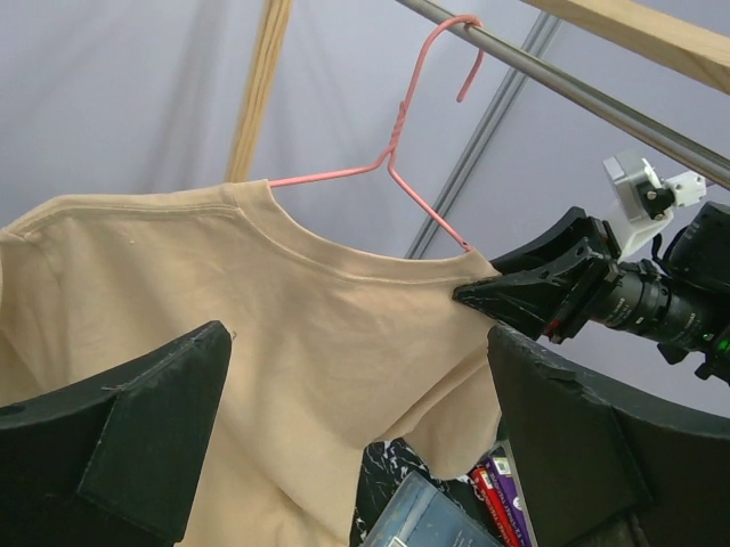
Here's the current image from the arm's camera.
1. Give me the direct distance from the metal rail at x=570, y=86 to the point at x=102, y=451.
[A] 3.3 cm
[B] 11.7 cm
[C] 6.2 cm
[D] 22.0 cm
D
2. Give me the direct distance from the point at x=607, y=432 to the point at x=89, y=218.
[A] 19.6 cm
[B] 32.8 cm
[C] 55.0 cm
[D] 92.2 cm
B
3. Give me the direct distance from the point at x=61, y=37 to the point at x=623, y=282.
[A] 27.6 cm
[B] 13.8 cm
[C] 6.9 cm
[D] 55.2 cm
D
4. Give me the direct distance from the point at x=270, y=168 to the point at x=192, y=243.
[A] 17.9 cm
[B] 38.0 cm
B
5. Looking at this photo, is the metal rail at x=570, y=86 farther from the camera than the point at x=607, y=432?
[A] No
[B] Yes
B
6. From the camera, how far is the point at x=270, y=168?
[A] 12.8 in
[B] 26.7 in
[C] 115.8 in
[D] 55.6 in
B
